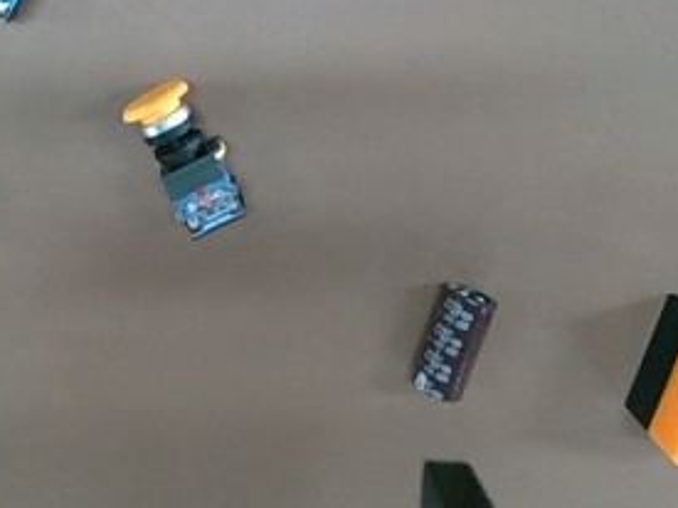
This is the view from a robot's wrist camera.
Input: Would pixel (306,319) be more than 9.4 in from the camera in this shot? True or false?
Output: True
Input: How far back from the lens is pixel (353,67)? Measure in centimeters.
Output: 51.7
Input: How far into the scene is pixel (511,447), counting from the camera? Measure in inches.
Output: 23.8
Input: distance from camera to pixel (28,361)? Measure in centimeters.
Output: 54.6
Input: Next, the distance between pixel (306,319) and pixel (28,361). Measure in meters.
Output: 0.163
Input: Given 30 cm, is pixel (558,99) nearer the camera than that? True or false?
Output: False
